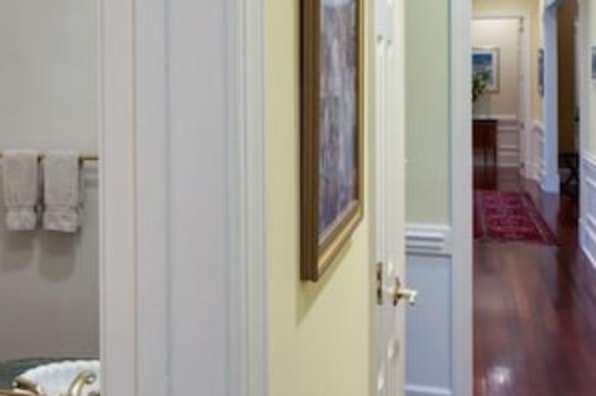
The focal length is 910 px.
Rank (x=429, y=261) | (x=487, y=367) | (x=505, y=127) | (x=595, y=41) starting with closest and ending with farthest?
(x=429, y=261) → (x=487, y=367) → (x=595, y=41) → (x=505, y=127)

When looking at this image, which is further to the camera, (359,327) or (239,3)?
(359,327)

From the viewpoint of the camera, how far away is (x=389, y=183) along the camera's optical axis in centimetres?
210

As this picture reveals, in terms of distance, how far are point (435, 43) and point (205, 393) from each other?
10.6ft

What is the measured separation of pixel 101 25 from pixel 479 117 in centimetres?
1326

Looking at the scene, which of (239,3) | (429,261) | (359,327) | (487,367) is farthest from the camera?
(487,367)

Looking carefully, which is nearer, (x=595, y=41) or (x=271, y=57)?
(x=271, y=57)

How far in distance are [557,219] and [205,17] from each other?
930cm

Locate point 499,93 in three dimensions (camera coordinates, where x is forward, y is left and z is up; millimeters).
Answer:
(13503, -2857, 1517)

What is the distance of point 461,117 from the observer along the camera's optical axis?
12.6ft

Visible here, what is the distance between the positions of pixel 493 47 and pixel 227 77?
12928mm

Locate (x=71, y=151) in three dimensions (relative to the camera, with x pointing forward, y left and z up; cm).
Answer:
(179, 46, 9)

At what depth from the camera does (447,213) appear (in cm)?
387

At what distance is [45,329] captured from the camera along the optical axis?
181 centimetres

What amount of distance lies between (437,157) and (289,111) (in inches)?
117

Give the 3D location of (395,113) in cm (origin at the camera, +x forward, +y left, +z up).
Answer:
(225, -23, 21)

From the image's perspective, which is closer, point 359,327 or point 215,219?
point 215,219

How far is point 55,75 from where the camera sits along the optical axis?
5.80 ft

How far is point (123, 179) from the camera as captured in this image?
769 millimetres

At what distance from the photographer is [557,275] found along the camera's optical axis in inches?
272

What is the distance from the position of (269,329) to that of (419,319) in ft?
10.3

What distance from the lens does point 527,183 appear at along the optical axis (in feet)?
42.1

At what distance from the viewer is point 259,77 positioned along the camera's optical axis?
79cm
